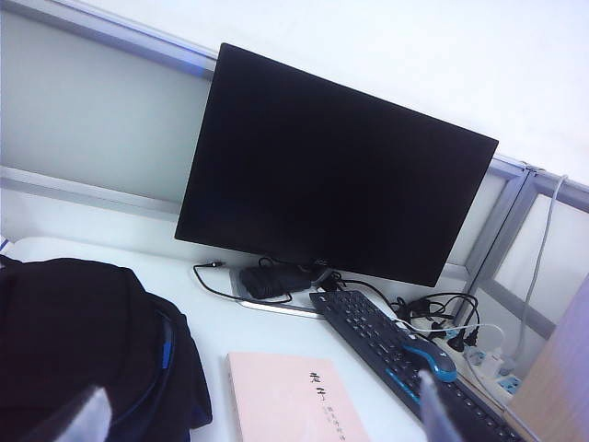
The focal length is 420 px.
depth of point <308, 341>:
699 mm.
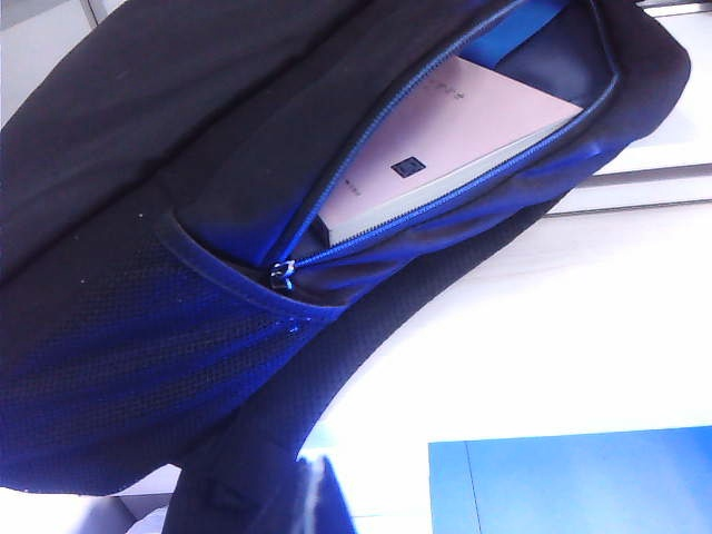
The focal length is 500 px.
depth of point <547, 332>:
296 mm.
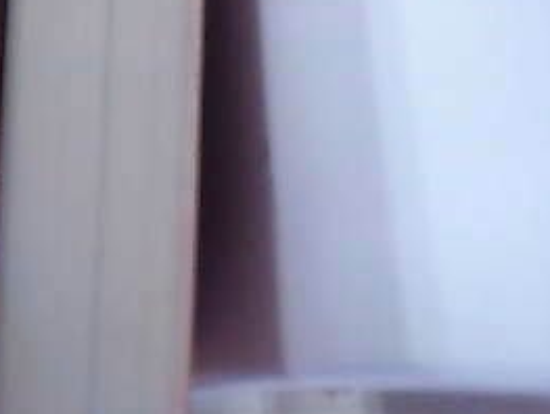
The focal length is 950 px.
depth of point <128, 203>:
72 mm.
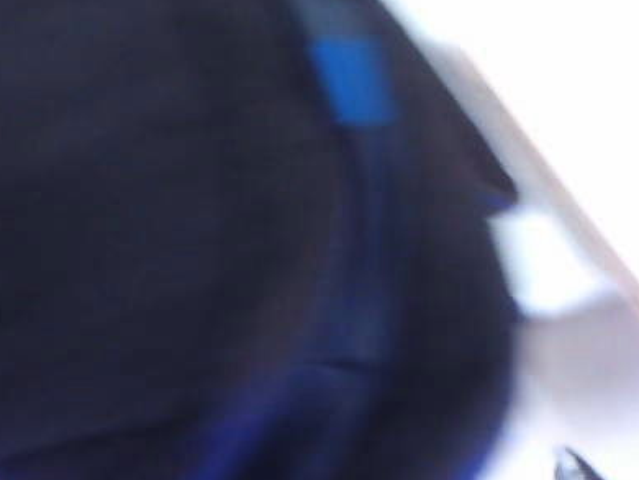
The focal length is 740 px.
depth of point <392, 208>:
217 mm.
